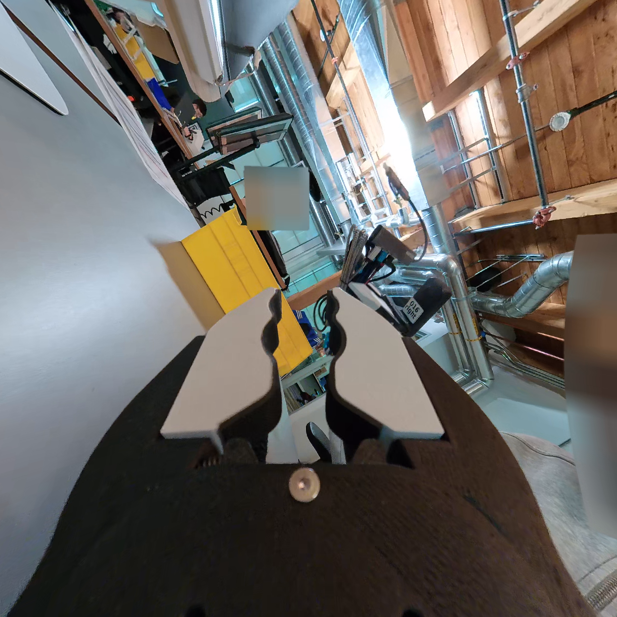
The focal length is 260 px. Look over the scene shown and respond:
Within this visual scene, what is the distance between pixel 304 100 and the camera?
446.7 centimetres

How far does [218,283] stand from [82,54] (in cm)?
43.3

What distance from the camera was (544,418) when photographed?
2520 mm

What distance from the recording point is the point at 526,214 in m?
2.287

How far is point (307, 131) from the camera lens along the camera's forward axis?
481.5 centimetres

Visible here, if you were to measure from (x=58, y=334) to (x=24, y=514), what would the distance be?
0.068 meters

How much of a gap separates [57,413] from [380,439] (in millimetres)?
114

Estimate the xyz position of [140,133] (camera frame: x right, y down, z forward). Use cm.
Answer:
(-36.1, -37.5, 55.5)

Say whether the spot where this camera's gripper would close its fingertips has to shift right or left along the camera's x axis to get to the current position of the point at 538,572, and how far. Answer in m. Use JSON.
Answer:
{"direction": "right", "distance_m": 0.039}

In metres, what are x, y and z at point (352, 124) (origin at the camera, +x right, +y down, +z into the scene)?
(0.758, -3.209, 4.507)

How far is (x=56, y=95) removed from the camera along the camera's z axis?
0.763 feet

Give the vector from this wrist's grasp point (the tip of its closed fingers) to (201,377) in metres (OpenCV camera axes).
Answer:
(-0.030, 0.030, -0.067)

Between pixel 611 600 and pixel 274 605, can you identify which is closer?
pixel 274 605

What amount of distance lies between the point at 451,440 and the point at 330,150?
5318 mm

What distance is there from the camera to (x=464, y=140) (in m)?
2.895

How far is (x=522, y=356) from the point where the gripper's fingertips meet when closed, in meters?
4.044

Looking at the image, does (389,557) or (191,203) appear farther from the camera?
(191,203)

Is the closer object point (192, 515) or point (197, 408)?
point (192, 515)

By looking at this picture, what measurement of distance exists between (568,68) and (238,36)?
296.8 centimetres

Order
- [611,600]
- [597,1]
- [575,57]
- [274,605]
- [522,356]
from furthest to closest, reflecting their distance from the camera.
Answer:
[522,356] → [575,57] → [597,1] → [611,600] → [274,605]

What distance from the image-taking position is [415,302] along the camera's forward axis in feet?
1.433

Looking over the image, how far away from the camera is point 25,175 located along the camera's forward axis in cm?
14.5

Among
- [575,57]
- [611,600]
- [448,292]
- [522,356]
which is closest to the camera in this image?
[611,600]

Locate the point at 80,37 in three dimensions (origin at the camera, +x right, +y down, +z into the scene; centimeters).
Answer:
(-40.1, -47.6, 45.5)

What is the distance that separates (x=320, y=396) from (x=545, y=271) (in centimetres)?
256.7

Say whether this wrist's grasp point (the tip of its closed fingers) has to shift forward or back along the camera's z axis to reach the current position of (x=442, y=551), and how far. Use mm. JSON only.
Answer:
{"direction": "back", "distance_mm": 102}

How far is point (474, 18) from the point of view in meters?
2.268
